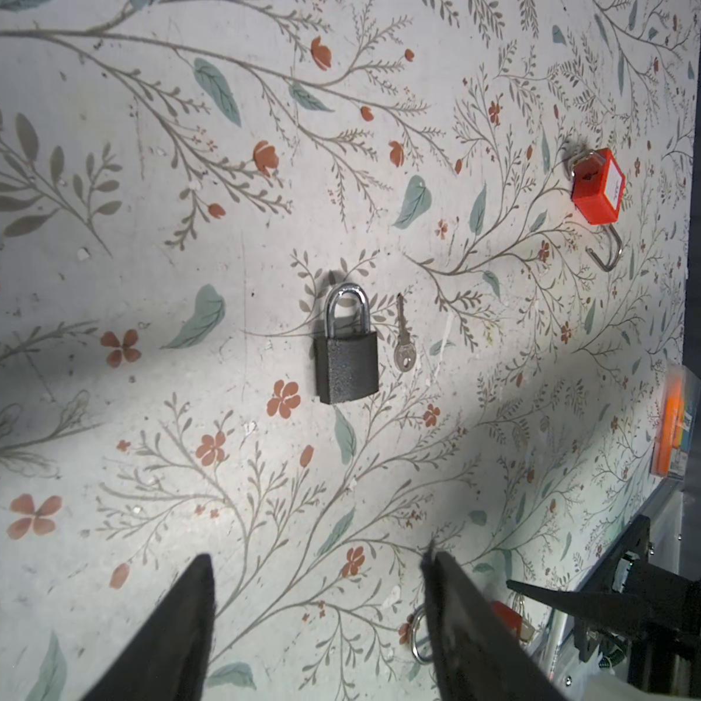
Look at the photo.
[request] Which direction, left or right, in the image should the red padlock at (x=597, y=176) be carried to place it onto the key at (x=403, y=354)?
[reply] left
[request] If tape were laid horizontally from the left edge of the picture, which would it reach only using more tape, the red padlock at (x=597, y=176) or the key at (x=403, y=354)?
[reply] the red padlock
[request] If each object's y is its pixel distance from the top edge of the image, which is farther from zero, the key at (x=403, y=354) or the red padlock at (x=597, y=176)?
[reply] the key
